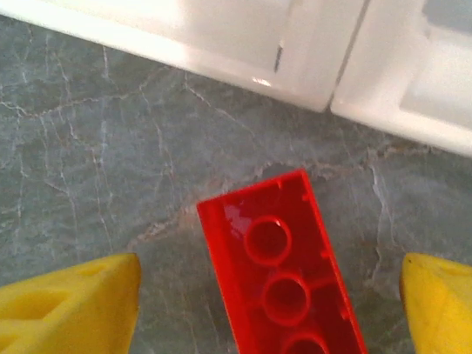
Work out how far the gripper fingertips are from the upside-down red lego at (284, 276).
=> 4 millimeters
